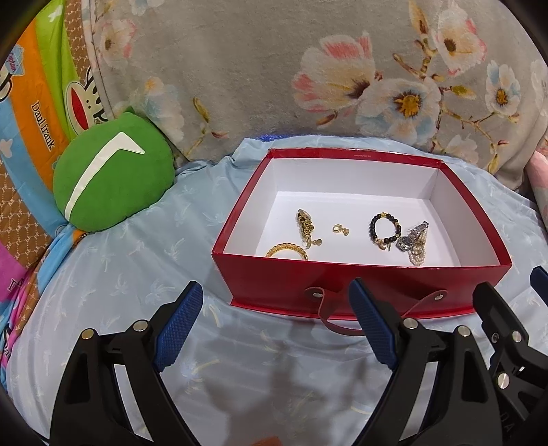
the red strap handle seen at 339,329 depth (from camera) ... 5.9 inches
closest between the light blue sheet seen at 137,274 and the surface at 246,94 ... The light blue sheet seen at 137,274
nearer the camera, the surface at 356,258 or the surface at 411,295 ... The surface at 411,295
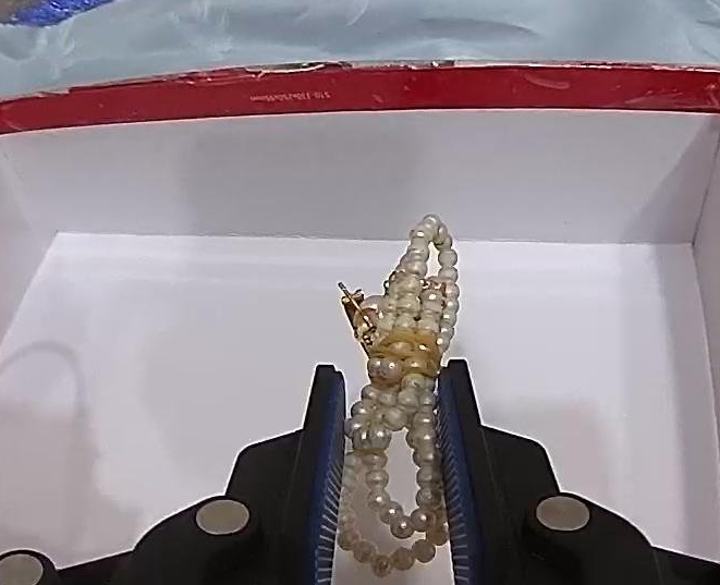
the surface at 205,190 depth (from camera) ... 11.2 inches
closest between the surface at 211,244 and the surface at 368,114 ... The surface at 368,114
nearer the camera, the surface at 495,144 or the surface at 296,497 ... The surface at 296,497
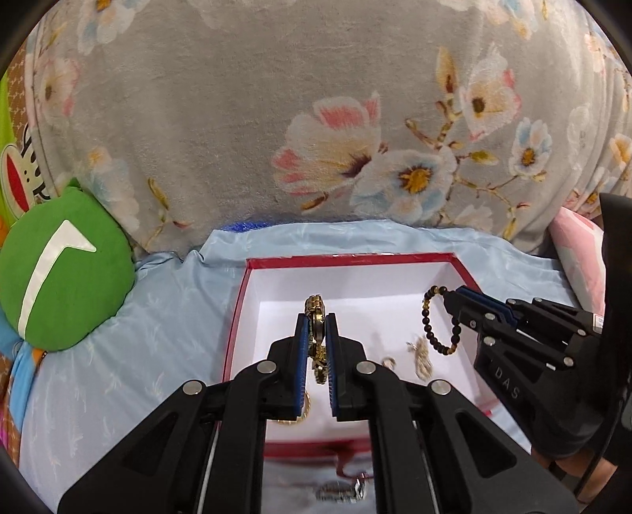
the open red box seen at 237,316 depth (from camera) ... 10.4 inches
closest between the floral blanket seen at 276,118 and the gold watch seen at 315,311 ... The gold watch
nearer the camera, the surface at 219,115 or the surface at 407,183 ... The surface at 219,115
